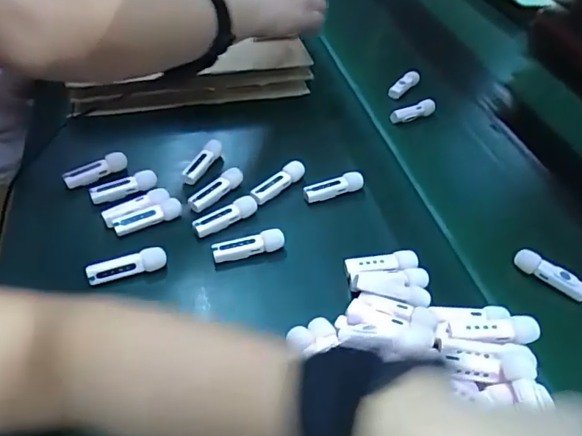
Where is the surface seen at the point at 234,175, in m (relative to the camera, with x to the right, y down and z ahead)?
(-0.058, -0.044, 0.509)

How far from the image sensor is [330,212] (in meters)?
0.512

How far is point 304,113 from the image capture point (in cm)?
65.8

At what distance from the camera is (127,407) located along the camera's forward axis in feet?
0.729

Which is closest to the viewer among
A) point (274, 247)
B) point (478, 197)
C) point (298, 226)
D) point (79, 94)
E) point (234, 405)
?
point (234, 405)

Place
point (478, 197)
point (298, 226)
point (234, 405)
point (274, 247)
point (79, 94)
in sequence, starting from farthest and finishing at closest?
1. point (478, 197)
2. point (79, 94)
3. point (298, 226)
4. point (274, 247)
5. point (234, 405)

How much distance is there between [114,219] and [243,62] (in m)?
0.318

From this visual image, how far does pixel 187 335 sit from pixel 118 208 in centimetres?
27.4

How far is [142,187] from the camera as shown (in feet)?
1.644

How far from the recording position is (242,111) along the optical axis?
640 millimetres

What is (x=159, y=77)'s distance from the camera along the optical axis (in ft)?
1.934

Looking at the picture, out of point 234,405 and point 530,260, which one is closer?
point 234,405

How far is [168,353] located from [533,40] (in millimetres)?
965

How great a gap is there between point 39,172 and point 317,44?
34.8 cm

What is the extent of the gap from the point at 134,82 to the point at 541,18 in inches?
28.90

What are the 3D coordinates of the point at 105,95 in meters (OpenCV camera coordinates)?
(-0.221, -0.147, 0.593)

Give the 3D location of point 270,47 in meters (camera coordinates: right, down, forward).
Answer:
(-0.028, -0.228, 0.663)

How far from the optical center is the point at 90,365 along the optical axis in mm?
223

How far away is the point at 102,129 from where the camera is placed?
1.872ft

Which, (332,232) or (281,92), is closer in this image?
(332,232)

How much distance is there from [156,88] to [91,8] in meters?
0.224

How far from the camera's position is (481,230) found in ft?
3.104

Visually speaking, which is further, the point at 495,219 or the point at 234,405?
the point at 495,219
